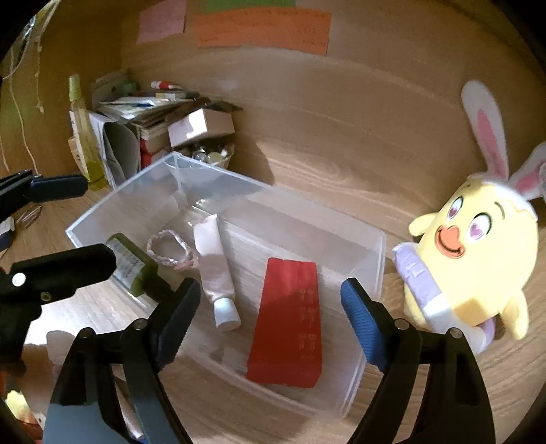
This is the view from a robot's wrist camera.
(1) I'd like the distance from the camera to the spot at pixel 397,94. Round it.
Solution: 7 in
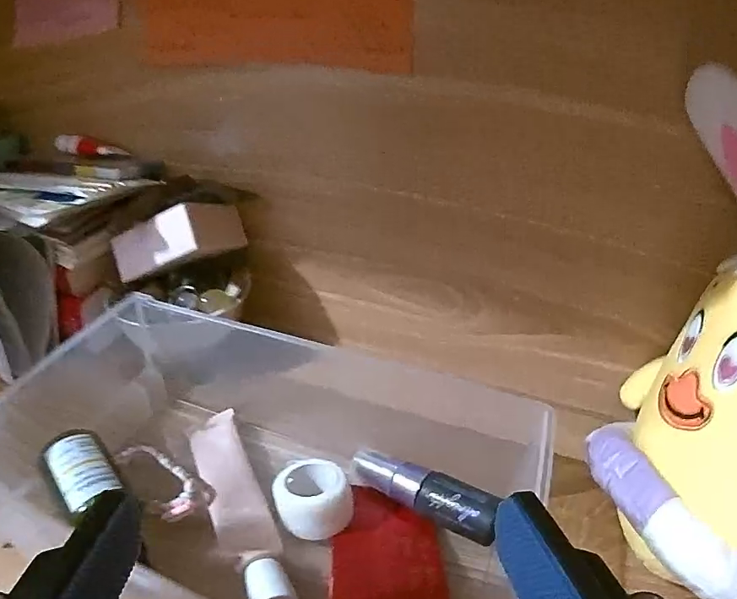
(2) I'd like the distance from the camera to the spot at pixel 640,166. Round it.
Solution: 11 in
